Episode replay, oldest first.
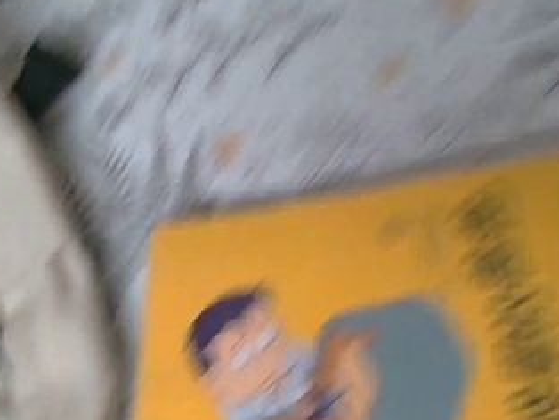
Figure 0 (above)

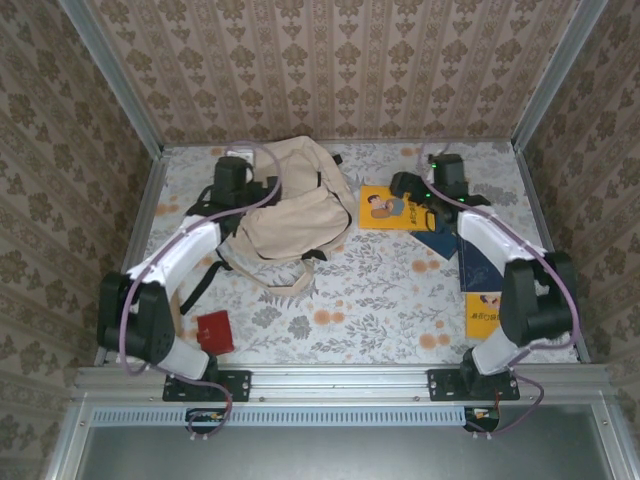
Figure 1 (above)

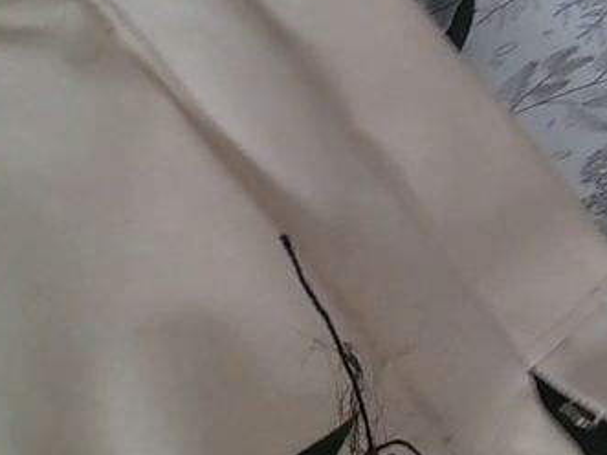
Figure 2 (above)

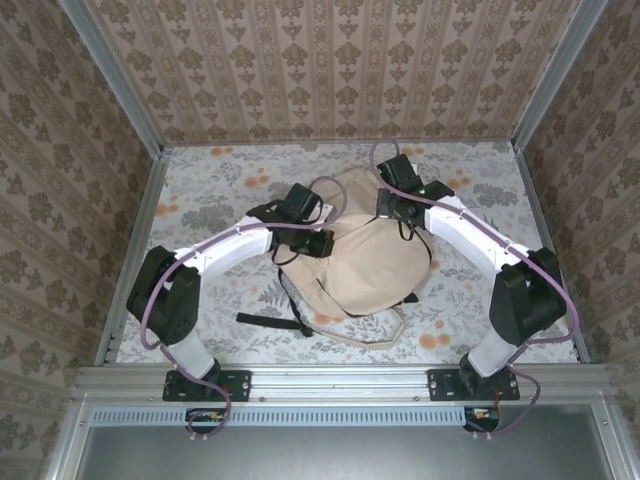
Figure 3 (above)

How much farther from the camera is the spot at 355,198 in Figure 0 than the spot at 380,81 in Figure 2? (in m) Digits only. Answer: 0.051
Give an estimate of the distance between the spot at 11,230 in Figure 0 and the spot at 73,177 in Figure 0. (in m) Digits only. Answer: 0.046
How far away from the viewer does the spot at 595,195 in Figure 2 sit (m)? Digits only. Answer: 0.243
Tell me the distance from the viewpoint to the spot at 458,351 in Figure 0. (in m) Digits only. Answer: 0.217
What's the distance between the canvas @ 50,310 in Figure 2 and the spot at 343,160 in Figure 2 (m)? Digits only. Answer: 0.084
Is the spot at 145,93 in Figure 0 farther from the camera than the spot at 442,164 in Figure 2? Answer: yes
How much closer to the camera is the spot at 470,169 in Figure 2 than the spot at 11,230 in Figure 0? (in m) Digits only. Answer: 0.119
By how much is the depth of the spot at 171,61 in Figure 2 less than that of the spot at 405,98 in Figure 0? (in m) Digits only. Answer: 0.077
